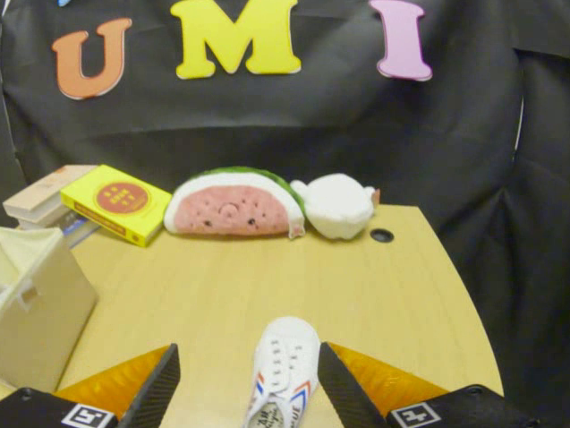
1. Estimate depth: the white sneaker near <281, 391>. [mm] No need to be exact. Tell me briefly.
248 mm from the camera.
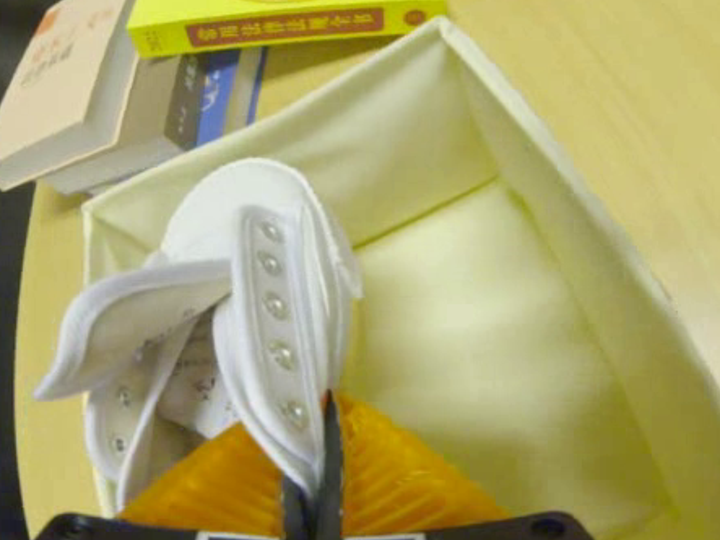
2. Estimate depth: point <407, 121>. [mm] No need to be exact. Tell me briefly.
227 mm from the camera.
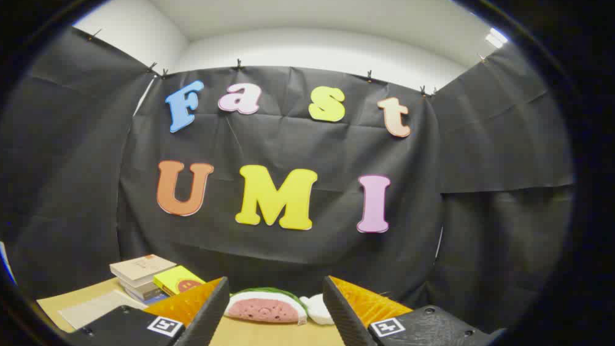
3. Estimate depth: point <239, 252>. [mm] No need to be exact. Tell me briefly.
799 mm from the camera.
